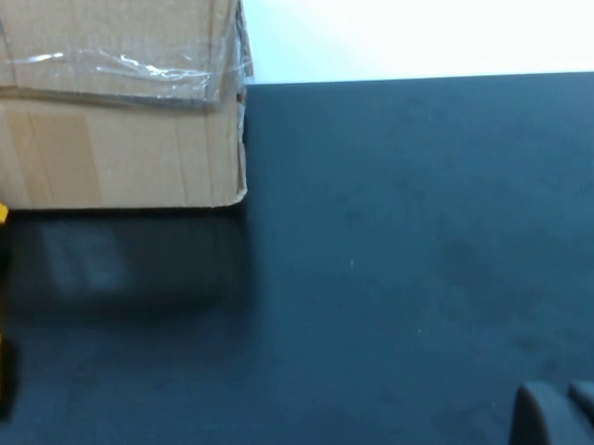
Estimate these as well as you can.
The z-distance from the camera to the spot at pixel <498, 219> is 48.5 cm.
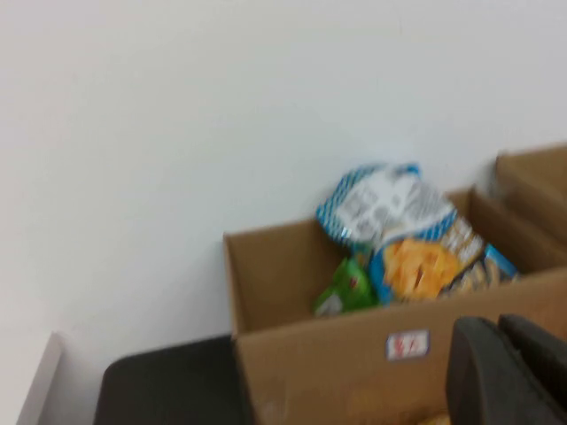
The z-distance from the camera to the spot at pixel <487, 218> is 61.6 cm.
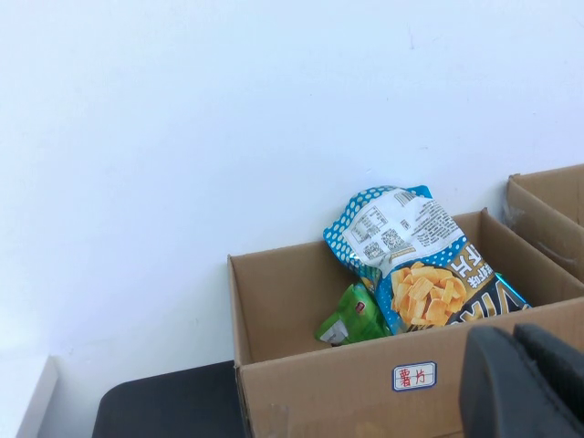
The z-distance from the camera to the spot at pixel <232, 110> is 58.3 cm.
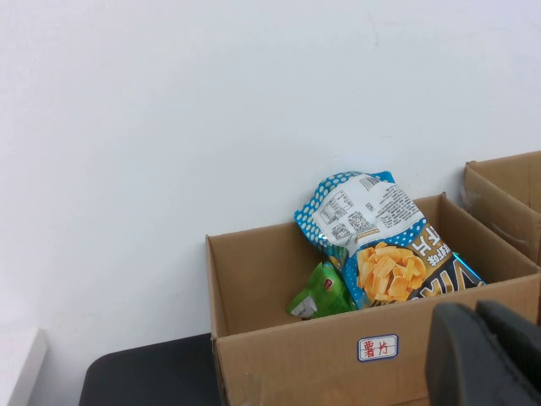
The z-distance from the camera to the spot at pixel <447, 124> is 65.2 cm.
